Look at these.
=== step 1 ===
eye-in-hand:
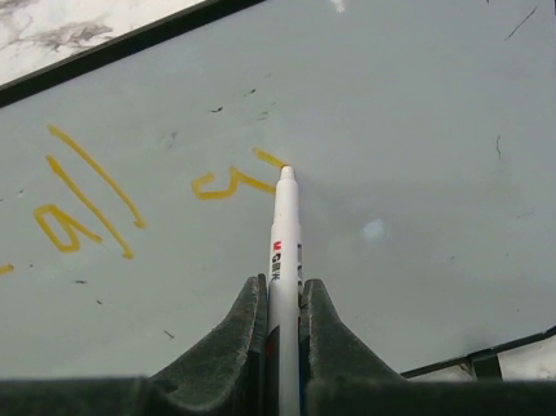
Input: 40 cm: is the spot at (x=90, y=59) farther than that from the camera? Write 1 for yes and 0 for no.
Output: 0
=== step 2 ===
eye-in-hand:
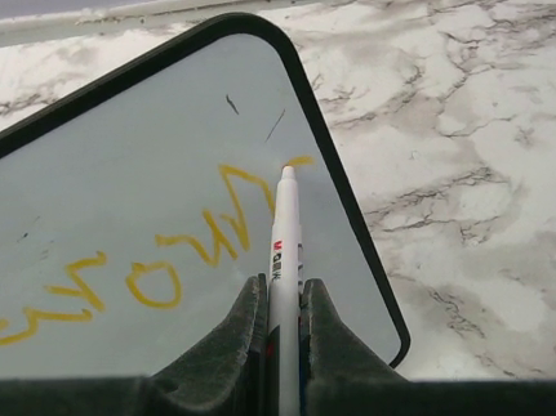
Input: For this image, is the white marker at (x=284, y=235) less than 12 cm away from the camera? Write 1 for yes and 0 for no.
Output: 0
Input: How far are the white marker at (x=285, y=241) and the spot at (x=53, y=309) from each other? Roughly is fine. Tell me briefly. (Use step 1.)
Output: approx 12 cm
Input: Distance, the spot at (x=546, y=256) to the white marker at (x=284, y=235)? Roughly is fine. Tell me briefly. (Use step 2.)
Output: I get 22 cm.
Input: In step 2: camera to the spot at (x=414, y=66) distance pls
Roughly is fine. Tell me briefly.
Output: About 39 cm from the camera.
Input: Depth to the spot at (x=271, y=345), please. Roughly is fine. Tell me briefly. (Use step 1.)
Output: It's about 11 cm away.
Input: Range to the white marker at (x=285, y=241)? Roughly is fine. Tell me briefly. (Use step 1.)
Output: It's 16 cm away.
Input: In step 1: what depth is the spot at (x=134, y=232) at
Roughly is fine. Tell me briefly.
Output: Roughly 20 cm from the viewpoint.
